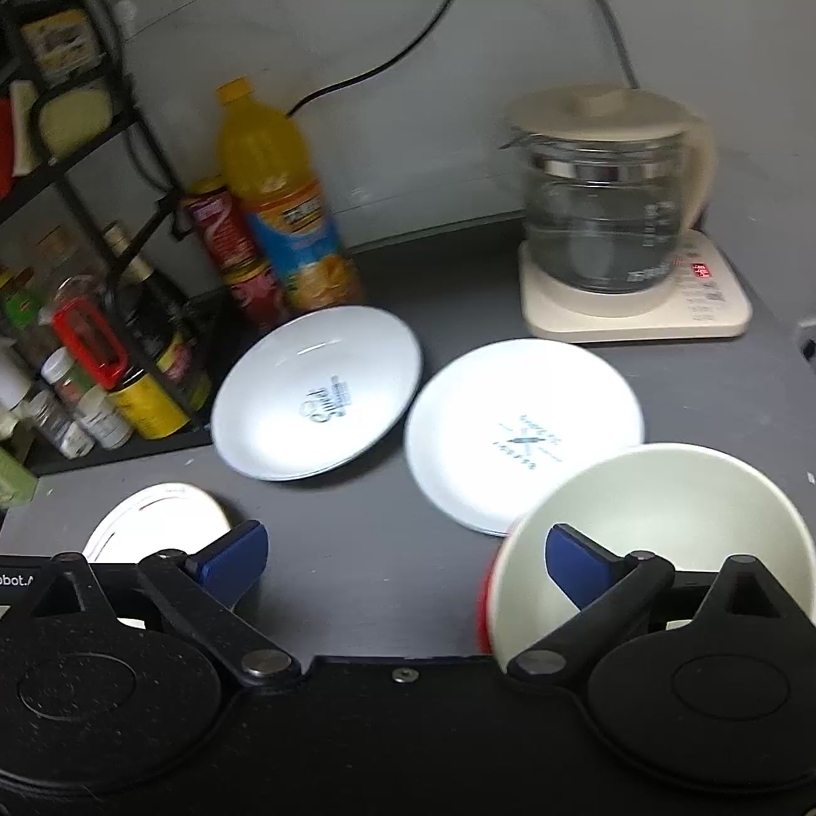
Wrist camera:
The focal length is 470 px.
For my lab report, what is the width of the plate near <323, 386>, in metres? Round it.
0.20 metres
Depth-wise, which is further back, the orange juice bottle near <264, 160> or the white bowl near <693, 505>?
The orange juice bottle
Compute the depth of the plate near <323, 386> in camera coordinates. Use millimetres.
449 millimetres
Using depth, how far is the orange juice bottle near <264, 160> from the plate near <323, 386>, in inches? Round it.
9 inches
